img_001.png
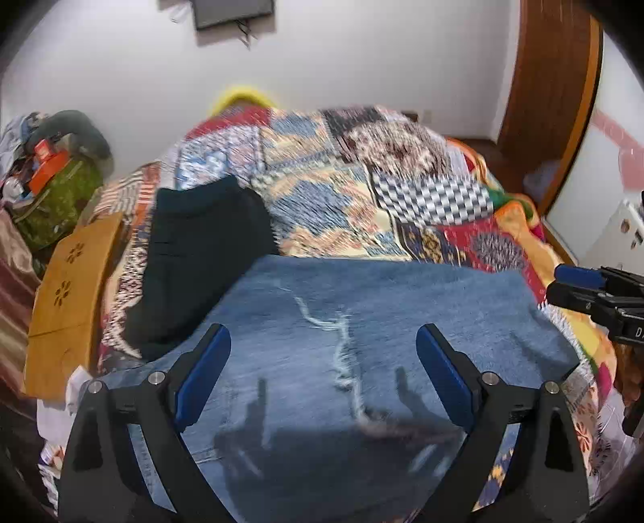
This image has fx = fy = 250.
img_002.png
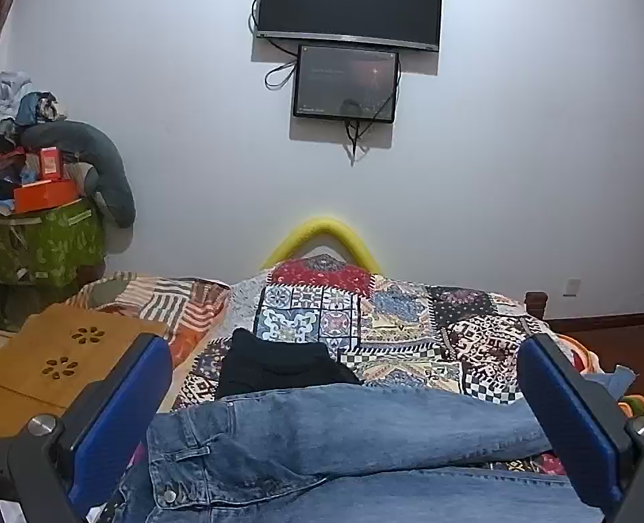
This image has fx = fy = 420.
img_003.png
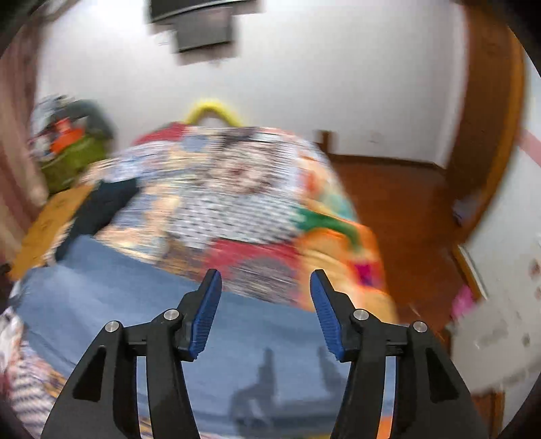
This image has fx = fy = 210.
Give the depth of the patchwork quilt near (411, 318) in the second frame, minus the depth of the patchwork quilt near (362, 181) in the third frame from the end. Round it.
0.54 m

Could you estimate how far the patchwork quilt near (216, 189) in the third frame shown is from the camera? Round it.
0.47 m

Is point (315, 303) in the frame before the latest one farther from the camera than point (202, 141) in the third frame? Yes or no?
yes

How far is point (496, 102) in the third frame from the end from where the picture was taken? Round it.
1.48 m

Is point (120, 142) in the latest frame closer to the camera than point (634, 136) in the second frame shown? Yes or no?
yes

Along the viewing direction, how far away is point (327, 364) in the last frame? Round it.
0.22 m

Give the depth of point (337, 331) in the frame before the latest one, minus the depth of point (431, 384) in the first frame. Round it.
0.71 m

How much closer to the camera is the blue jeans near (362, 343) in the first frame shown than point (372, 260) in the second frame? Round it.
1.59 m

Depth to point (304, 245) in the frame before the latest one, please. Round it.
1.76 m

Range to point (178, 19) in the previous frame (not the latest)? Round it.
1.47 m

